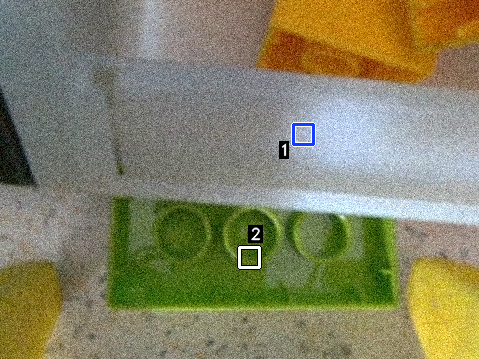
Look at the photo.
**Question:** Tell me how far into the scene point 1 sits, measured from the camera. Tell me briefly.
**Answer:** 62 millimeters from the camera.

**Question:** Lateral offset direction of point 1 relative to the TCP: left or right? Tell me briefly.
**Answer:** Right!

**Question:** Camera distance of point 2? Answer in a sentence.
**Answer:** I'd say 87 millimeters.

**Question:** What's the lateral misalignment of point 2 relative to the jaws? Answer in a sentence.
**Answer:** It comes to 4 millimeters right.

